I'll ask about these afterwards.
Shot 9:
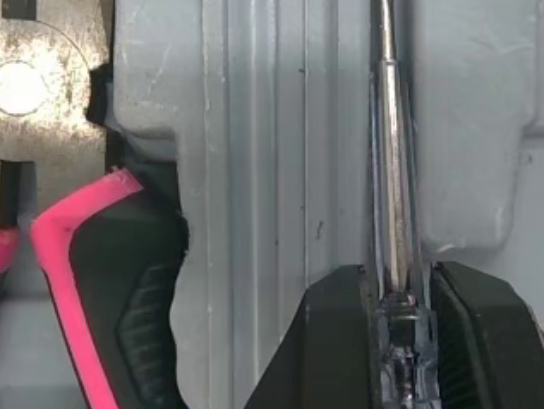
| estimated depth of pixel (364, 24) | 11 cm |
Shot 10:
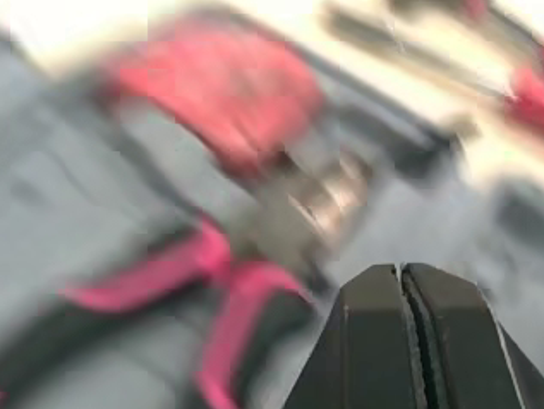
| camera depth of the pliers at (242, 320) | 16 cm |
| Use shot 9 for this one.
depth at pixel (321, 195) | 11 cm |
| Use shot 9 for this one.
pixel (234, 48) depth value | 11 cm |
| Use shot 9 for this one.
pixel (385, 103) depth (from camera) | 10 cm |
